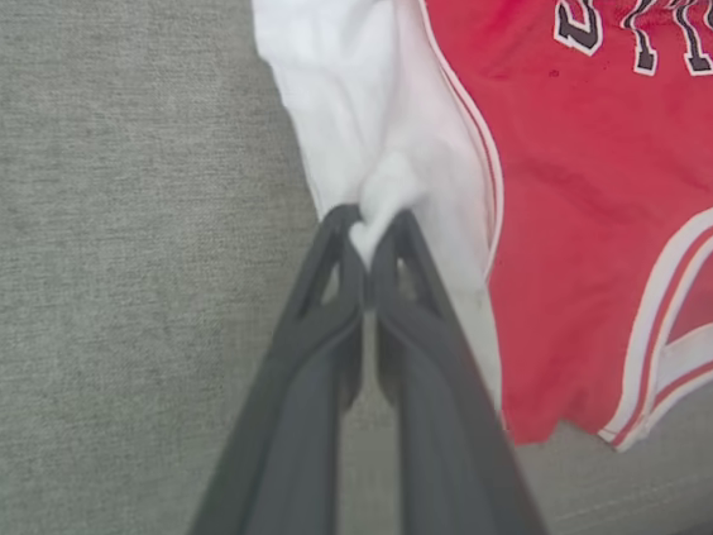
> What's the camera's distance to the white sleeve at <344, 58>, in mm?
161
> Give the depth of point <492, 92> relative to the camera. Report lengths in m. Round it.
0.22
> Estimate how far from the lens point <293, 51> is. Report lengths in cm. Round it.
16
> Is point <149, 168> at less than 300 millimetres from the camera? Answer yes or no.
yes
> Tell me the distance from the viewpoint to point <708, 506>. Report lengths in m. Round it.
0.25
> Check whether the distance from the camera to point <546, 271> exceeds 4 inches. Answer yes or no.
yes
